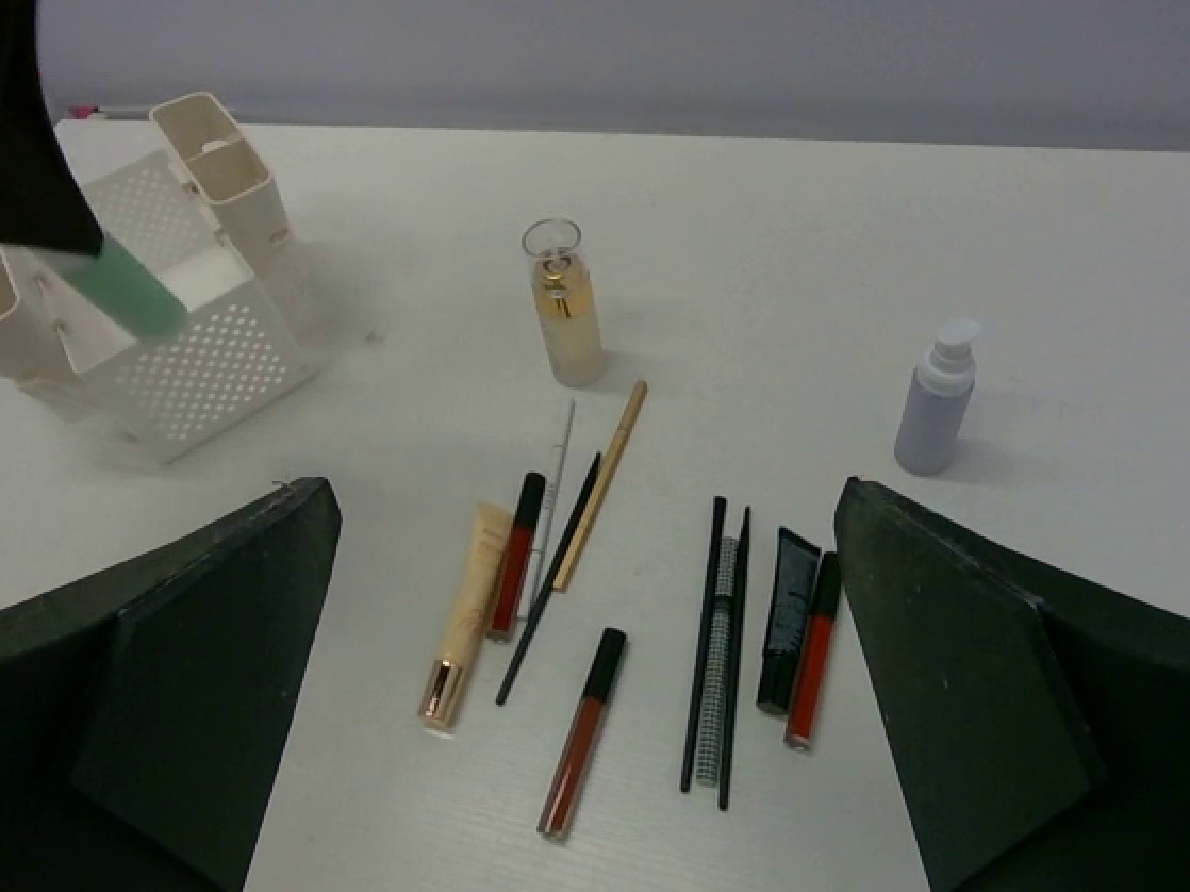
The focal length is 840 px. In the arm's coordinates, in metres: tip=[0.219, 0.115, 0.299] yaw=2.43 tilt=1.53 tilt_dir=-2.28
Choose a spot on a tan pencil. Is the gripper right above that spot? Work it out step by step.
Tan pencil: at (641, 388)
Where the gripper would land: (674, 834)
Offset right in the image ≈ -0.004 m
Offset up in the image ≈ 0.262 m
Image right, in the arm's axes = (cos(yaw), sin(yaw)) = (cos(2.43), sin(2.43)) = (-0.757, 0.653)
Image up, in the arm's axes = (-sin(yaw), cos(yaw)) = (-0.653, -0.757)
Move = offset right × image right + offset up × image up = -0.004 × (-0.757, 0.653) + 0.262 × (-0.653, -0.757) = (-0.168, -0.201) m
New position = tip + move = (0.219, 0.115) + (-0.168, -0.201) = (0.051, -0.086) m
Length of the move = √((-0.168)² + (-0.201)²) = 0.262 m
Lined up (within 0.02 m)? 0.262 ≥ 0.02, so no
